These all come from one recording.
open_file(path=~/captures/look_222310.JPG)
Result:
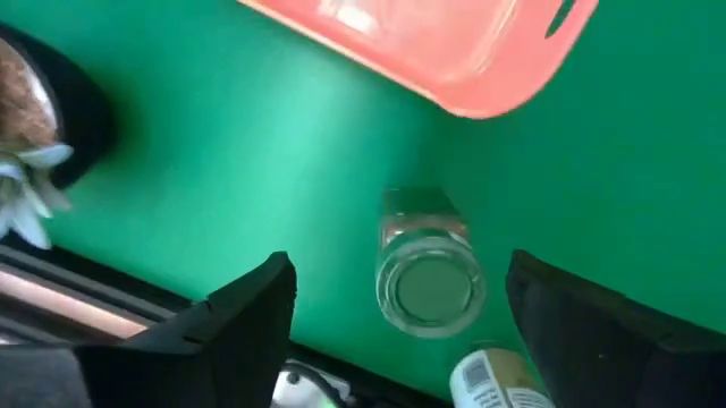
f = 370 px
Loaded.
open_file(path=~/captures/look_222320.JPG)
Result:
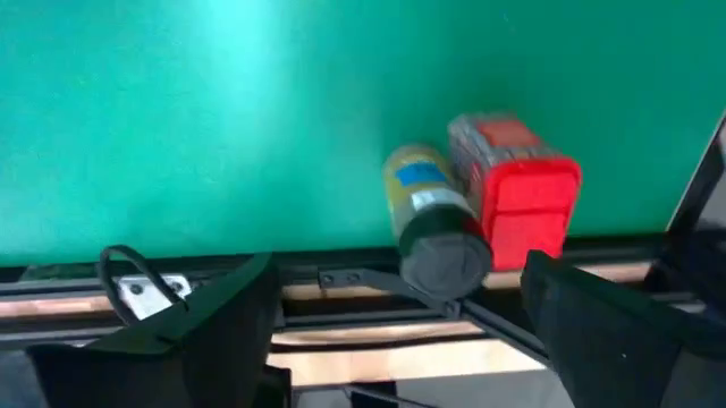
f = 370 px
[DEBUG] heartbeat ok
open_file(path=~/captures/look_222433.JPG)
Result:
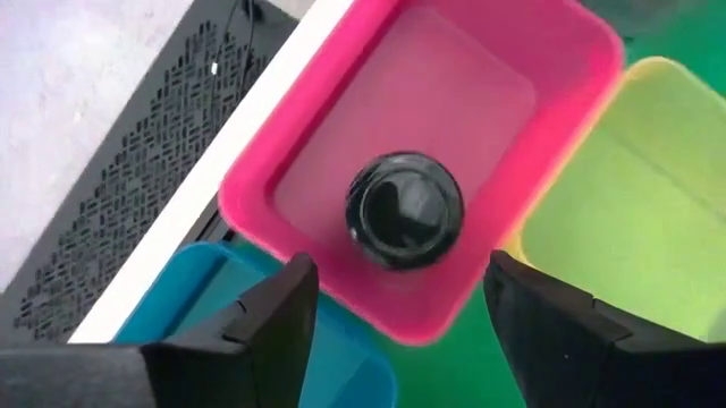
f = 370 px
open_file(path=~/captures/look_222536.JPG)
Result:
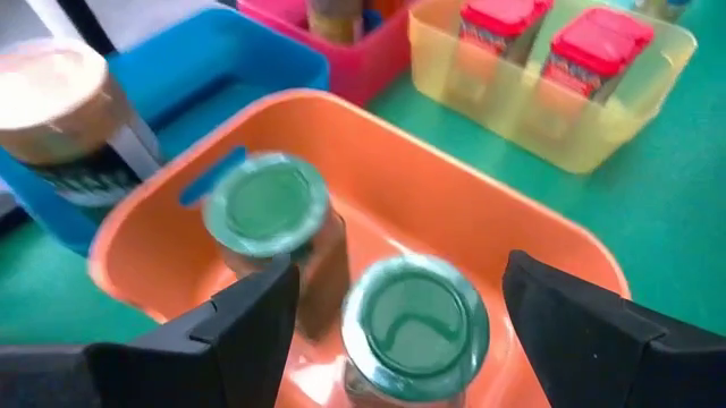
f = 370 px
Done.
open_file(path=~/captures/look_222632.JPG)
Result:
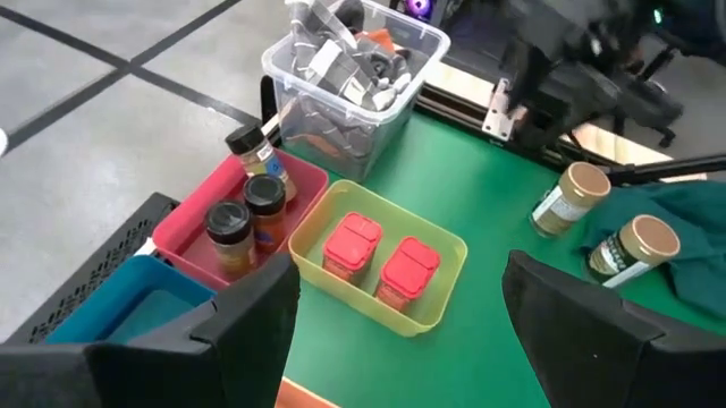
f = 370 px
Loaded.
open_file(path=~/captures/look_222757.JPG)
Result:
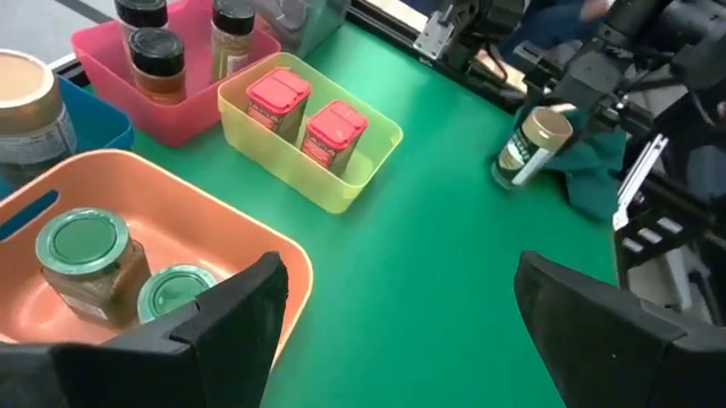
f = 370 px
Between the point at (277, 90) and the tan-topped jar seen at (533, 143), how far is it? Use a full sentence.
A string stretched from the tan-topped jar seen at (533, 143) to the point at (277, 90) would measure 33.8 centimetres.
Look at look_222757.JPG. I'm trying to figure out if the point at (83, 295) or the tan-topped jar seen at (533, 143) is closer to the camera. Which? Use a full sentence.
Of the point at (83, 295) and the tan-topped jar seen at (533, 143), the camera is closer to the point at (83, 295).
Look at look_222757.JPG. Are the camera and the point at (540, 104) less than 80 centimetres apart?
yep
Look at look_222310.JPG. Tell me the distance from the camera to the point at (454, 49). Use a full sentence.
Measured from the camera, the point at (454, 49) is 21.1 centimetres away.
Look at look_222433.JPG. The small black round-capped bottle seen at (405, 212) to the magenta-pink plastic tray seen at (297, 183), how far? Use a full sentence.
Measured point to point, the small black round-capped bottle seen at (405, 212) and the magenta-pink plastic tray seen at (297, 183) are 11.9 centimetres apart.
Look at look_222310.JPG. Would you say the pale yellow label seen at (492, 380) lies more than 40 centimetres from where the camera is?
nope
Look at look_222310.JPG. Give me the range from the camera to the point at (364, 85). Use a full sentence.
The estimated depth of the point at (364, 85) from the camera is 22.4 centimetres.
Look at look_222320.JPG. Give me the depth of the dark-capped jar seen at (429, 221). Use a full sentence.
The dark-capped jar seen at (429, 221) lies at roughly 17.7 centimetres from the camera.
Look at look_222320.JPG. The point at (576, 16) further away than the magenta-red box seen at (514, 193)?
yep
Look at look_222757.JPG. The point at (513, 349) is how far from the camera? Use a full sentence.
From the look of it, the point at (513, 349) is 40.8 centimetres from the camera.
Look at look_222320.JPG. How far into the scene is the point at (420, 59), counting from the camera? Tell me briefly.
The depth of the point at (420, 59) is 22.6 centimetres.
